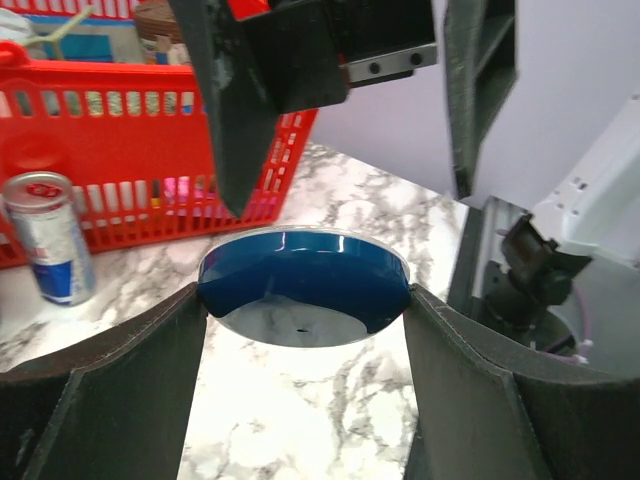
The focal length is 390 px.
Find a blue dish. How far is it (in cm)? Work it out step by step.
Position in the image: (343, 272)
Edges: (201, 265), (408, 287)
Apparent span = sqrt((408 - 201)^2 + (287 - 265)^2) = 208 px
Real span: about 6.5 cm
Distance = focal length * real span / apparent span = 390 * 6.5 / 208 = 12.2 cm
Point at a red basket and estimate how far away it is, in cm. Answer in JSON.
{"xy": [136, 162], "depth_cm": 39.0}
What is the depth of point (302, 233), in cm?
10.9
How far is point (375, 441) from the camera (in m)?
0.374
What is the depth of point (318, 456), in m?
0.353
